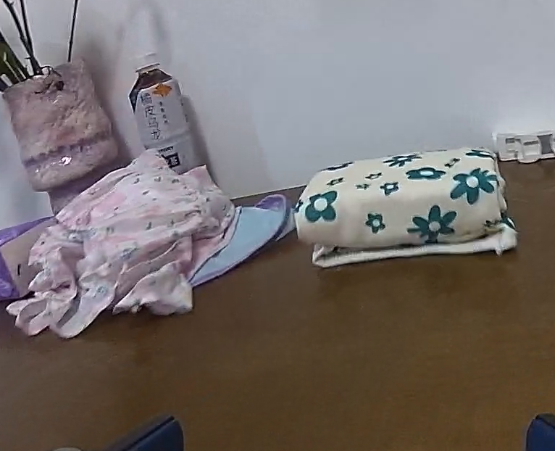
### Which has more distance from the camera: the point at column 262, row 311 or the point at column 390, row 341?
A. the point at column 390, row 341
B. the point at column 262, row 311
B. the point at column 262, row 311

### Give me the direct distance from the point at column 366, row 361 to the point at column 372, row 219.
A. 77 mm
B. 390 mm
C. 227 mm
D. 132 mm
D. 132 mm

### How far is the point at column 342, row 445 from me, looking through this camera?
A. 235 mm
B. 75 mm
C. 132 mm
A. 235 mm

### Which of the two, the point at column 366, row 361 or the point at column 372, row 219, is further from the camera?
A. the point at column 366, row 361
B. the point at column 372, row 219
B. the point at column 372, row 219

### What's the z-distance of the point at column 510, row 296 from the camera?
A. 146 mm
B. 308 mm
B. 308 mm

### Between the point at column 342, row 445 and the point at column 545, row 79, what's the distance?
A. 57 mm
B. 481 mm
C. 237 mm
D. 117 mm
B. 481 mm

